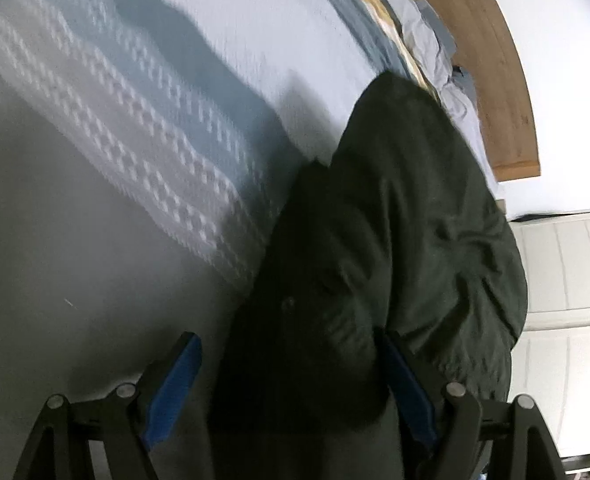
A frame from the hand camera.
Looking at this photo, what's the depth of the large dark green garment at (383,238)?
12.2 cm from the camera.
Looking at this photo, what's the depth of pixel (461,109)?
85.0 cm from the camera.
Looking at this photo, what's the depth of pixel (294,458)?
8.0 cm from the camera.
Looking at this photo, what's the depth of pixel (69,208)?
8.3 cm from the camera.
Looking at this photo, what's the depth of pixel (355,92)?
30.4 cm from the camera.
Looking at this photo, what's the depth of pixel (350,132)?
15.2 cm from the camera.
